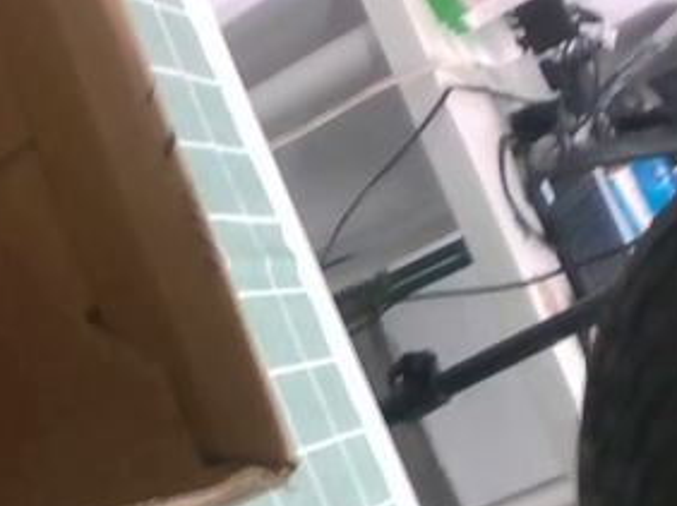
Point [644, 276] and point [138, 75]: how much farther off is the second one? -> 22.7 centimetres
Does this frame include the box? -> yep
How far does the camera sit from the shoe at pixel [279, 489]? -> not in the image
From point [157, 392], how far is point [406, 149]? -> 83.2 centimetres
